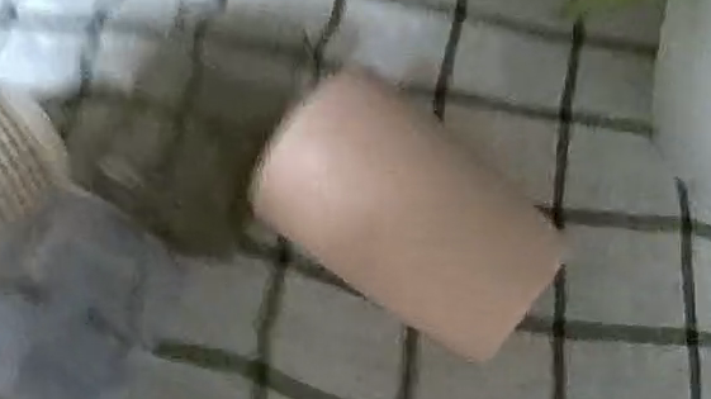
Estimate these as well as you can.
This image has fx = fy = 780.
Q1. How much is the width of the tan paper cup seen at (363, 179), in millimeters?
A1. 65 millimeters wide.

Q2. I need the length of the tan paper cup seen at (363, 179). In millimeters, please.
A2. That's around 106 millimeters.

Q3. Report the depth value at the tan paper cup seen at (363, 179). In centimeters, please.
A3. 26.8 centimeters from the camera.

